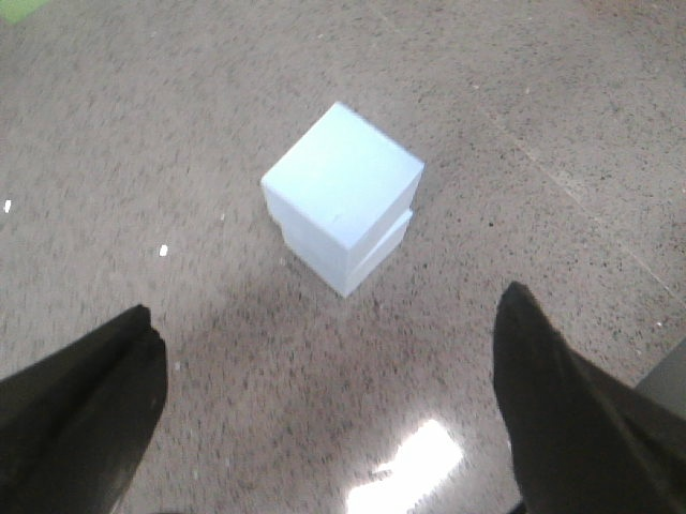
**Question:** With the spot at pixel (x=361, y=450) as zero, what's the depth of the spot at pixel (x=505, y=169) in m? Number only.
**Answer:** 0.067

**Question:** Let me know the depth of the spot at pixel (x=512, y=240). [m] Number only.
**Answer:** 0.379

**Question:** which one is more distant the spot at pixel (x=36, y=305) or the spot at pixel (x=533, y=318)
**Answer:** spot at pixel (x=36, y=305)

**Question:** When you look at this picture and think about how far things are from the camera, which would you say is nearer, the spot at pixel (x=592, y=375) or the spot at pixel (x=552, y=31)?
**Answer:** spot at pixel (x=592, y=375)

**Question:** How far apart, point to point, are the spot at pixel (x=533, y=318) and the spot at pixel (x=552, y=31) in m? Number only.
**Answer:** 0.413

